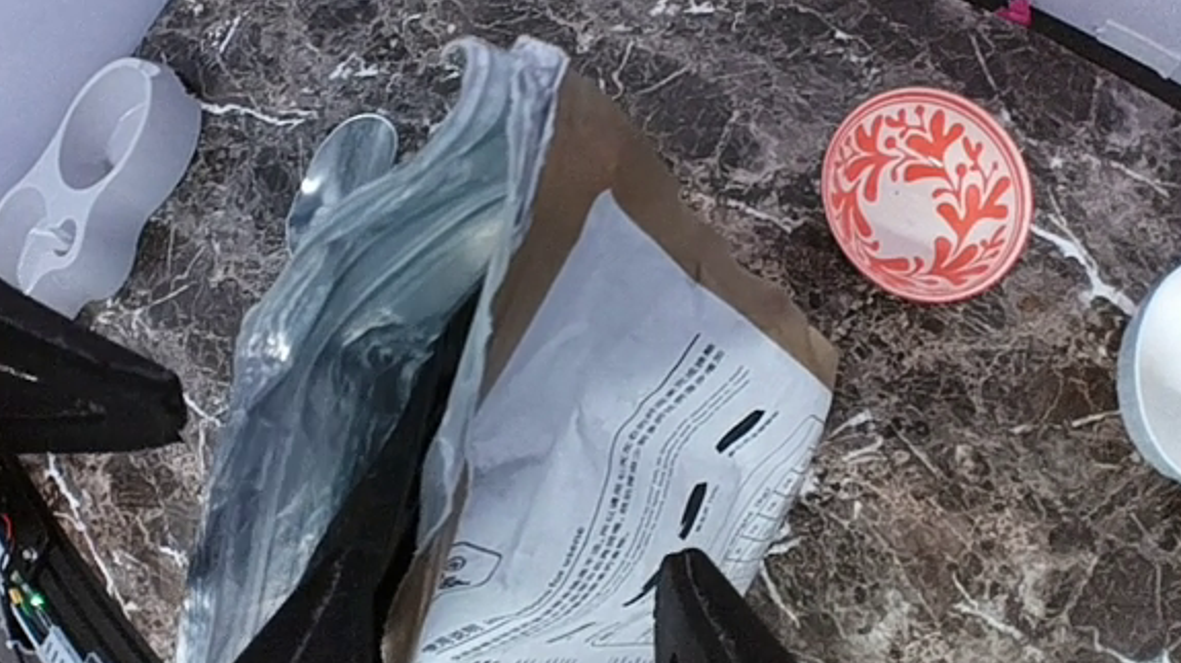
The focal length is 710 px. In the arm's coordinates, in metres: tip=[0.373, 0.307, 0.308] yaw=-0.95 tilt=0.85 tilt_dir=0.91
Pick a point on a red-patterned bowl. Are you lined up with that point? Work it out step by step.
Red-patterned bowl: pixel (925, 179)
Going straight down, the gripper lands at: (682, 503)
Error right in the image: about 0.155 m
Error up in the image: about 0.162 m
Image right, in the arm's axes = (cos(yaw), sin(yaw)) = (cos(-0.95), sin(-0.95)) = (0.582, -0.813)
Image up, in the arm's axes = (-sin(yaw), cos(yaw)) = (0.813, 0.582)
Move = error right * image right + error up * image up = 0.155 * (0.582, -0.813) + 0.162 * (0.813, 0.582) = (0.222, -0.032) m
Target = tip + move = (0.373, 0.307) + (0.222, -0.032) = (0.595, 0.275) m
Length of the move = sqrt(0.222^2 + (-0.032)^2) = 0.224 m
Lined up (within 0.02 m)? 0.224 >= 0.02, so no
